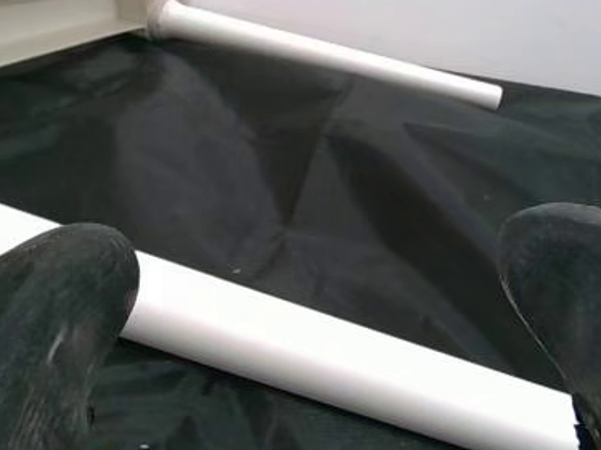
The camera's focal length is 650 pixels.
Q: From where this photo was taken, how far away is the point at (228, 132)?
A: 16 inches.
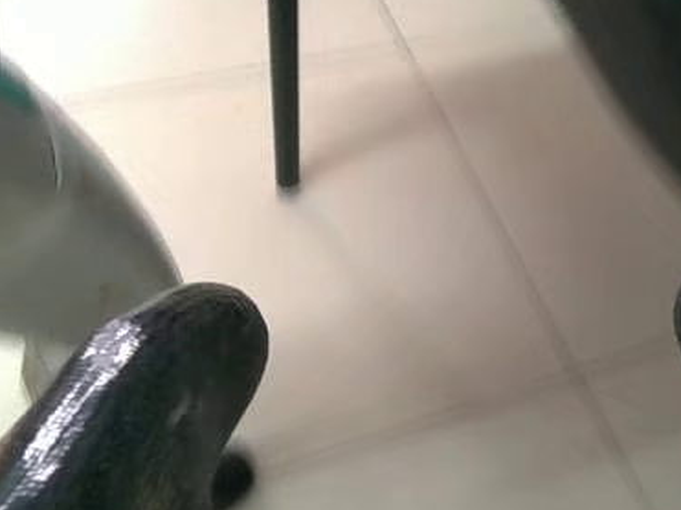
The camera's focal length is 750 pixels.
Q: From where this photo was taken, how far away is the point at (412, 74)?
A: 39 inches.
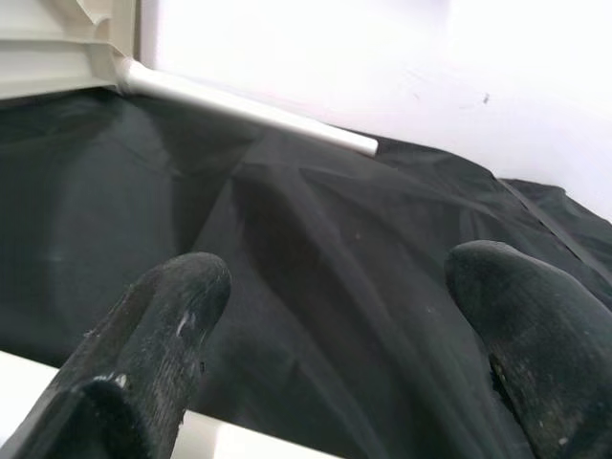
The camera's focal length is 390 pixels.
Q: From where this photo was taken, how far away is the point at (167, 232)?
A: 9 inches.
